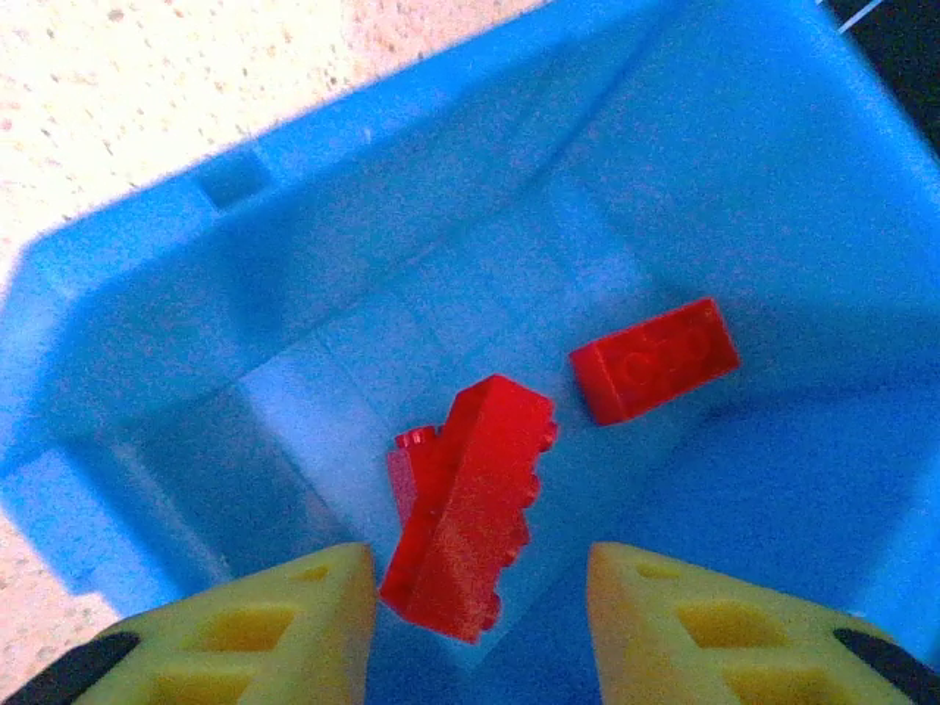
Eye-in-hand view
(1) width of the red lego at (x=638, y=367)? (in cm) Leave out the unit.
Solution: 3
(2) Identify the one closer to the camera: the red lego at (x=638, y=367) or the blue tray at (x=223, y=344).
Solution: blue tray
